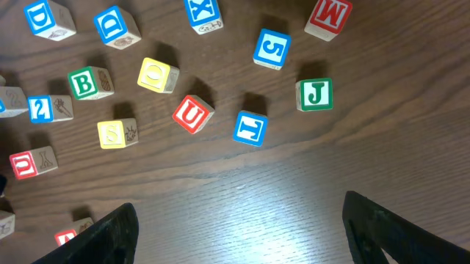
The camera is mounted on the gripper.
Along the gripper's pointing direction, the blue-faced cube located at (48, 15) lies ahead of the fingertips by 20.6 centimeters.
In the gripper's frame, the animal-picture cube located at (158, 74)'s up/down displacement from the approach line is 2.2 centimeters up.
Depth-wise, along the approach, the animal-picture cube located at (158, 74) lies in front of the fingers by 17.5 centimeters.
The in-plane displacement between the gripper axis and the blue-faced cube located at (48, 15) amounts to 19.8 centimeters to the left and 7.9 centimeters up.
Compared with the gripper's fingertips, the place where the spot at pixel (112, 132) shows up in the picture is higher.
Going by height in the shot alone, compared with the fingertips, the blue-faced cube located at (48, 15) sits higher.
